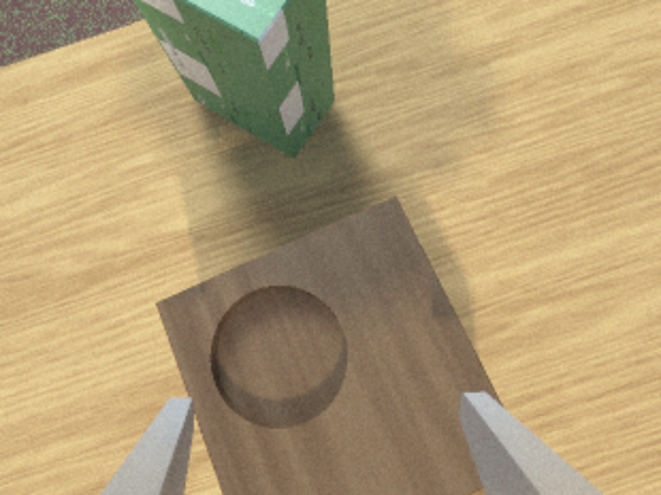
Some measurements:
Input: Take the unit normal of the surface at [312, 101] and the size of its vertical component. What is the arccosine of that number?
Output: 90°
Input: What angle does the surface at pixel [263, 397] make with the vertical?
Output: 90°
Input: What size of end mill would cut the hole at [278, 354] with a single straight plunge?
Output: 3.8 centimetres
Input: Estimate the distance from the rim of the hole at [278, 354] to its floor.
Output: 0.8 centimetres
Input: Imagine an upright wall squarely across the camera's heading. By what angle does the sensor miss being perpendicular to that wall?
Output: 11°
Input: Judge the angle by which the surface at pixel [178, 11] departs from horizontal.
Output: 89°
